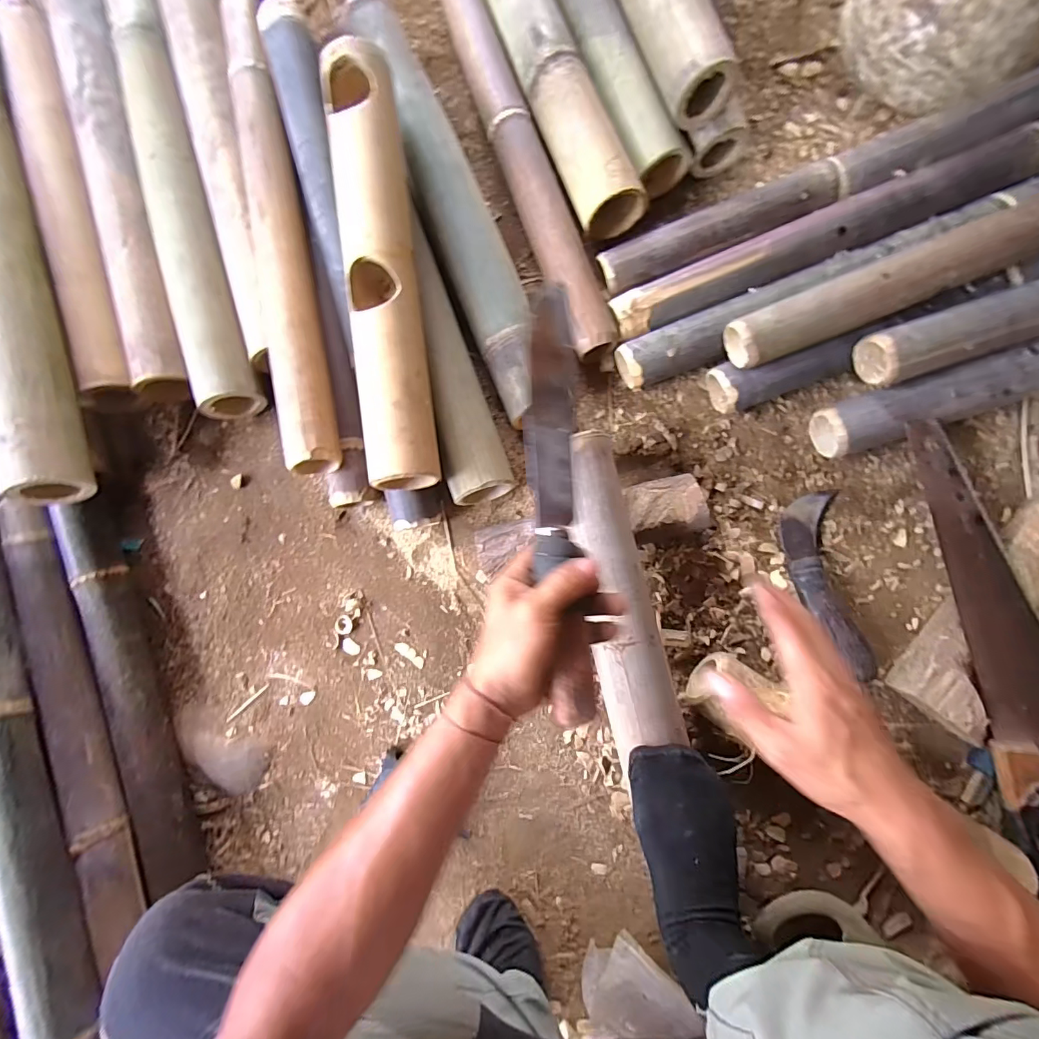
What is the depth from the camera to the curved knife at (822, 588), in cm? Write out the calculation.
Edges: (816, 492), (861, 682)
Real size across the view ≈ 23.0 cm
Size in the image = sqrt((861 - 816)^2 + (682 - 492)^2) = 195 px
Focal length ≈ 470 px
Distance from the camera = focal length * real size / size in the image = 470 * 23.0 / 195 = 55.4 cm
